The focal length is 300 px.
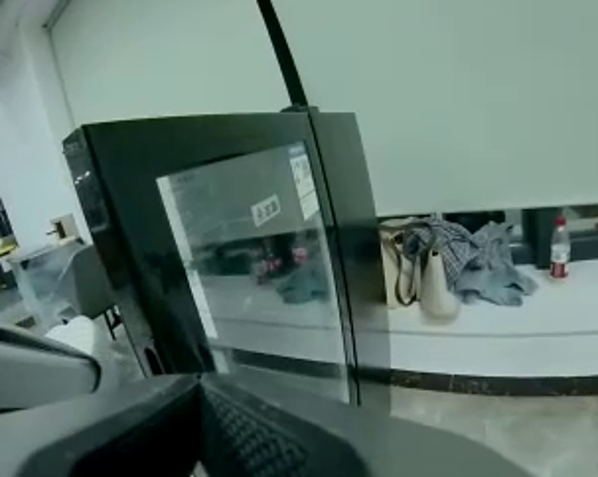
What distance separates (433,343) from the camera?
1.05m

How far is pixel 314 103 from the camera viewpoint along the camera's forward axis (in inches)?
45.27

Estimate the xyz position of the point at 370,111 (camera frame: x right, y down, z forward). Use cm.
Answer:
(27.6, -45.8, 107.8)

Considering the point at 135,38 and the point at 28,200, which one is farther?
the point at 28,200

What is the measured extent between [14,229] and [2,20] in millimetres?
2616

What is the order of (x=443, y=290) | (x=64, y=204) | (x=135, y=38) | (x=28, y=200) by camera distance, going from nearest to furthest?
(x=443, y=290)
(x=135, y=38)
(x=64, y=204)
(x=28, y=200)

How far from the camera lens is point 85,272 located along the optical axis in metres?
1.25

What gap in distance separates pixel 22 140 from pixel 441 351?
3.28 metres

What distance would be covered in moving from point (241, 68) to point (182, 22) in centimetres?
41.8

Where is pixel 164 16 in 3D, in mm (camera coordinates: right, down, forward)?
(-595, -1119, 1155)

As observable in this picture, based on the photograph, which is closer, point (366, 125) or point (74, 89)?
point (366, 125)

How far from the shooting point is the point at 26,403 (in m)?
0.10

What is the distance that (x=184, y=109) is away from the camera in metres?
1.33

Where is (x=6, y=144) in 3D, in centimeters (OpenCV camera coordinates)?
(-294.2, -99.7, 201.6)

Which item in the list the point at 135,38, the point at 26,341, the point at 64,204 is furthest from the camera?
the point at 64,204

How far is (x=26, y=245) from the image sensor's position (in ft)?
8.53

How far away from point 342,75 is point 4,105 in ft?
10.21

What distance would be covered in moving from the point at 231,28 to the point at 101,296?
1.50 m

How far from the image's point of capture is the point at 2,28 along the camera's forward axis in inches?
51.14

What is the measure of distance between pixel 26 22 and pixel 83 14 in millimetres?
666

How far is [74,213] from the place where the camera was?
1.77 m

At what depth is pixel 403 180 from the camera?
1.13 metres

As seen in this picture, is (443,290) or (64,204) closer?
(443,290)
